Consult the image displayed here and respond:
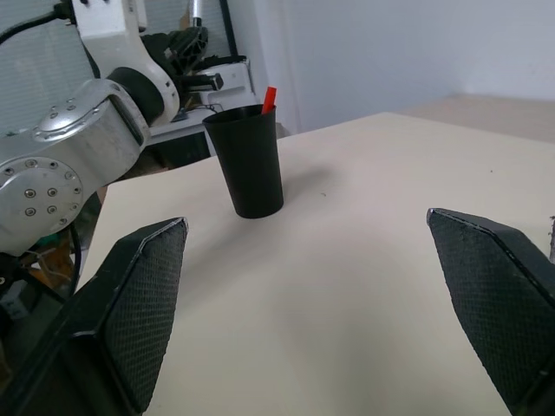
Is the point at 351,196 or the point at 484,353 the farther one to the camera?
the point at 351,196

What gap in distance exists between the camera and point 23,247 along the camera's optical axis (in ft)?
0.689

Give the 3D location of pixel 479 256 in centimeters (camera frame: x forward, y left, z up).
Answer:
(7.6, -4.6, -1.1)

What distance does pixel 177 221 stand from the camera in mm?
95

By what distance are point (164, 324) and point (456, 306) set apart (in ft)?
0.238

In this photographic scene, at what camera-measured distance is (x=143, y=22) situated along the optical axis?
270mm

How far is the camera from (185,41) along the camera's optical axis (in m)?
0.307

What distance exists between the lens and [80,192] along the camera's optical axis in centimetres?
22.4

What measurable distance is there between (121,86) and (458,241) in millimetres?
250

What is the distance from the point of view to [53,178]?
20.8 centimetres

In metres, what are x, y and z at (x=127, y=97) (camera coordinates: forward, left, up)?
(0.242, 0.104, 0.079)

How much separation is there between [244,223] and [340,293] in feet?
0.528

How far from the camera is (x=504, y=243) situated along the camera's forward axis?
7.0 cm

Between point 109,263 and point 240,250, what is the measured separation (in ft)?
0.876

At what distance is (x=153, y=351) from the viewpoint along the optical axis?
73 millimetres

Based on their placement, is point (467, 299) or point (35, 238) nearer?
point (467, 299)

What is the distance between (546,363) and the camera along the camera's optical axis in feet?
0.190

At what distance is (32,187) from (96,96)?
7.3 centimetres

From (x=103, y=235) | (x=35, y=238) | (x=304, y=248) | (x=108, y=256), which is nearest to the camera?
(x=108, y=256)

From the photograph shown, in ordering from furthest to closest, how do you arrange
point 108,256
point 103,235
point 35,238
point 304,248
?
point 103,235
point 304,248
point 35,238
point 108,256

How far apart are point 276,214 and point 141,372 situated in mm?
324

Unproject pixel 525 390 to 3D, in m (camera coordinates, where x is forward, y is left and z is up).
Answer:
(0.062, -0.047, -0.034)

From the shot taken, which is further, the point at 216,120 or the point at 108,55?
the point at 216,120
